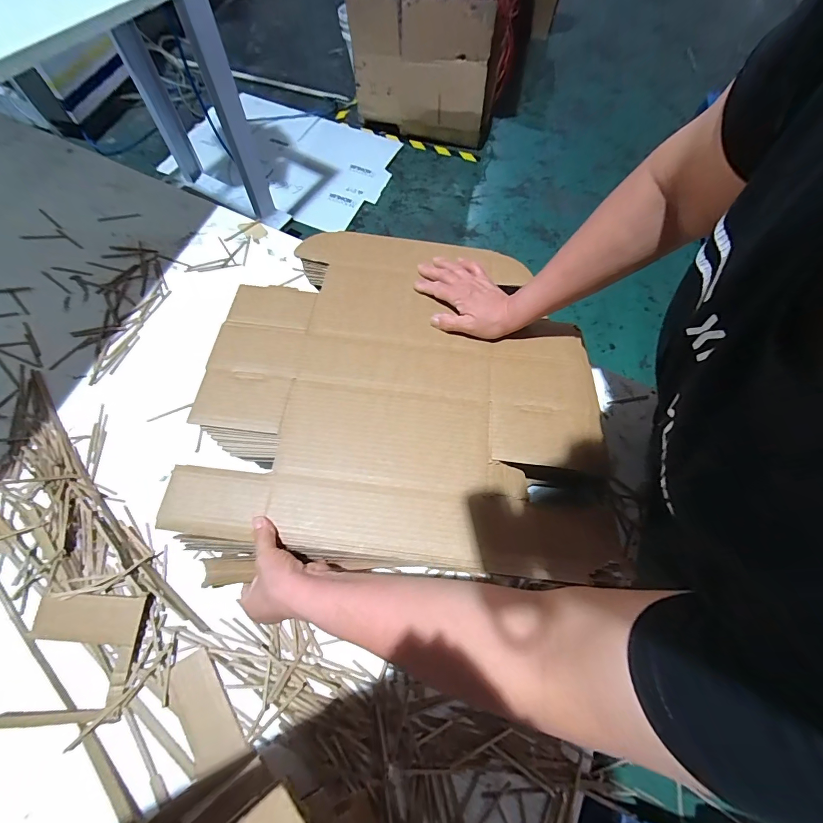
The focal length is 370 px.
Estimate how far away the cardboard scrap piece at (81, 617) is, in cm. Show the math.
Opposite edges: (34, 618), (143, 621)
Real span ≈ 13.1 cm
Span in pixels = sqrt((143 - 34)^2 + (621 - 618)^2) = 109 px
Depth = focal length * real span / span in pixels = 370 * 13.1 / 109 = 44.5 cm
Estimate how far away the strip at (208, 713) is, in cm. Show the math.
Opposite edges: (182, 659), (225, 765)
Real span ≈ 13.0 cm
Span in pixels = sqrt((225 - 182)^2 + (765 - 659)^2) = 114 px
Depth = focal length * real span / span in pixels = 370 * 13.0 / 114 = 42.2 cm
